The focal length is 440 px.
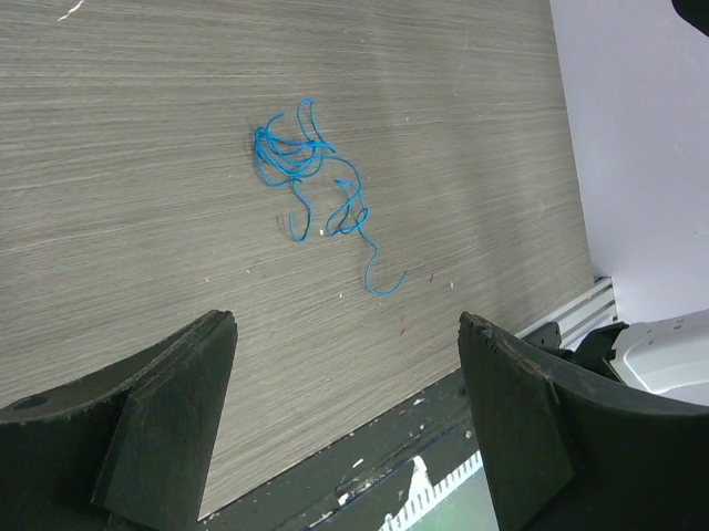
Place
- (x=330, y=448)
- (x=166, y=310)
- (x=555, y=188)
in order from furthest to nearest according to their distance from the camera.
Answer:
(x=555, y=188), (x=330, y=448), (x=166, y=310)

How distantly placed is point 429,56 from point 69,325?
17.64 inches

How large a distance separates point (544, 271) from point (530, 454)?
0.59m

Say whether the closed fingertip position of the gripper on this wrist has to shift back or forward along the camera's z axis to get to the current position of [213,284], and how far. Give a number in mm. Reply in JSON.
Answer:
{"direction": "forward", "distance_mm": 188}

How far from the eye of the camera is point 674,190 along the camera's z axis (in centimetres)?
65.0

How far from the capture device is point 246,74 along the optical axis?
36.1 centimetres

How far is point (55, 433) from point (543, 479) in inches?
3.28

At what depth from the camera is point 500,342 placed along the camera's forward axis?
0.359 feet

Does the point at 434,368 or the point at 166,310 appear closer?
the point at 166,310

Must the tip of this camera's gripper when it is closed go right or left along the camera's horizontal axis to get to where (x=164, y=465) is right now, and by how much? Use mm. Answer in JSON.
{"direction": "left", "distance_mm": 37}

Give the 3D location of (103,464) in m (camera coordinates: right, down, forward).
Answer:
(-0.041, 0.032, 0.070)

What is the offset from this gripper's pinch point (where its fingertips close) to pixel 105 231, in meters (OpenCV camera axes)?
(-0.167, -0.043, 0.144)

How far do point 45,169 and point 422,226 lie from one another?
342mm

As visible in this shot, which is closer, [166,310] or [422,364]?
[166,310]

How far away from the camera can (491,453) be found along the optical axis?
0.11 meters

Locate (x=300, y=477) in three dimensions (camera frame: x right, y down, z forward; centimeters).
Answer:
(-4.8, 18.2, 37.6)

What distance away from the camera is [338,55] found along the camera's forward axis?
1.377 feet

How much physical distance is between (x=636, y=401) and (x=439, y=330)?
42.5 centimetres

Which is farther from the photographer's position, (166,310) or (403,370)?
(403,370)

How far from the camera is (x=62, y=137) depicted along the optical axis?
0.28 metres

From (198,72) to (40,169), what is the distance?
135 mm

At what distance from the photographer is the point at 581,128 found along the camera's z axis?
704 millimetres

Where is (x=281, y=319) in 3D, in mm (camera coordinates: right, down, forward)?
(-63, 44, 372)

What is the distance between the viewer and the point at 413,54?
0.48 metres

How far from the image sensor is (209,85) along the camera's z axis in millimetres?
342

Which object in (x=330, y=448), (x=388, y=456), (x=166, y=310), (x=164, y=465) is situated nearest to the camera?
(x=164, y=465)

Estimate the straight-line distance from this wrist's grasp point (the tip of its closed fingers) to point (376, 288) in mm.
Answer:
288
